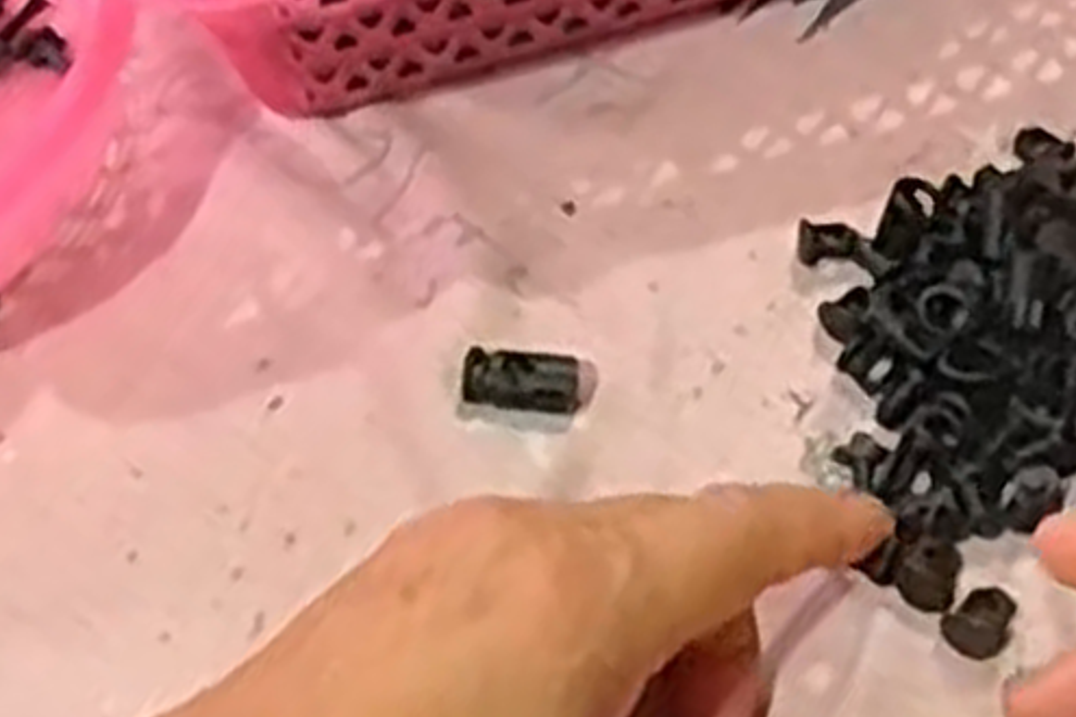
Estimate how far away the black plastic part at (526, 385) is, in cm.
37.7
